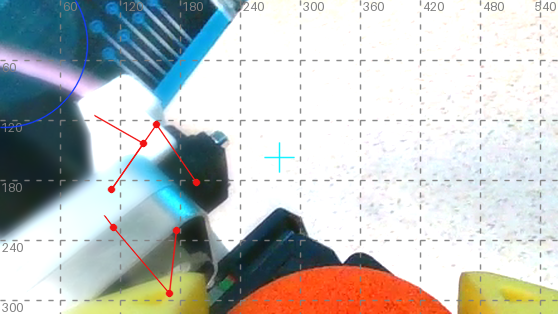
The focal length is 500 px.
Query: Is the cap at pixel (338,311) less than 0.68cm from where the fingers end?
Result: no
